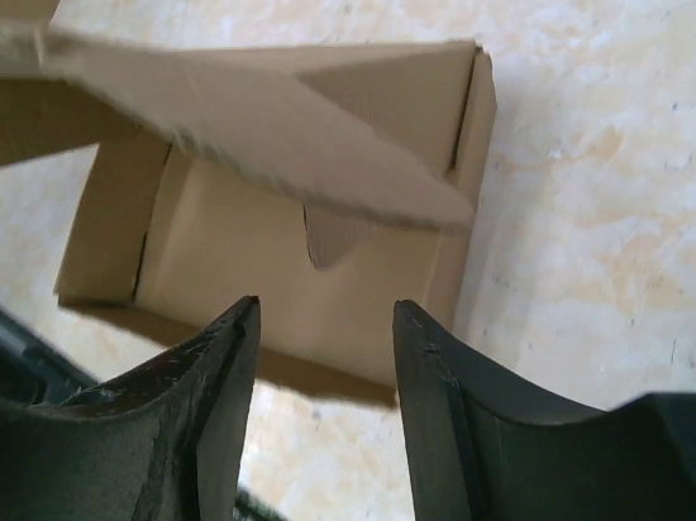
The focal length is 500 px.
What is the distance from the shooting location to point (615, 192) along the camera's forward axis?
26.9 cm

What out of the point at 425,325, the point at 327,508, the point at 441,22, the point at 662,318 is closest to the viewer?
the point at 425,325

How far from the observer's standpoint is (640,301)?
0.836ft

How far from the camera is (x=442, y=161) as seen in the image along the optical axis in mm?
255

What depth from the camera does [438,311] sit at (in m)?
0.262

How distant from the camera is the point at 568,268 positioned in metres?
0.271

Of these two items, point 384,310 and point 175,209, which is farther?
point 175,209

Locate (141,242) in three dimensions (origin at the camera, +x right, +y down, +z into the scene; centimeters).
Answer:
(-14.5, -1.3, 34.3)

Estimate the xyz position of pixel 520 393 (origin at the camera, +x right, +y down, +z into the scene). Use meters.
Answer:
(0.028, 0.021, 0.080)

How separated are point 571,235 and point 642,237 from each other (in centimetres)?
3.4

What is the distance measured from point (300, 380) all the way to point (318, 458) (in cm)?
6.6

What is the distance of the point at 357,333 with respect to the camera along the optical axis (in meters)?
0.285

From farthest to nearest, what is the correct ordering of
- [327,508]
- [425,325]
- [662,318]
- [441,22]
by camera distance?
1. [441,22]
2. [327,508]
3. [662,318]
4. [425,325]

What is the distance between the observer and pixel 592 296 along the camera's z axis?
0.264 meters

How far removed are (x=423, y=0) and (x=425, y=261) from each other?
0.643ft

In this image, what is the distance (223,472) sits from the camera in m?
0.101

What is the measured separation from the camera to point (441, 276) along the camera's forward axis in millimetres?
261

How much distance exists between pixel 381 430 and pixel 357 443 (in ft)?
0.056

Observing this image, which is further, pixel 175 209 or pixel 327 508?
pixel 175 209

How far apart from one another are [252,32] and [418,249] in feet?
0.824

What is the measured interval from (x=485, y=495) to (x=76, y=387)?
410 millimetres

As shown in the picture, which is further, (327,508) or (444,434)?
(327,508)

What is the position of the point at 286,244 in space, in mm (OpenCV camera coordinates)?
(-38, -10, 305)
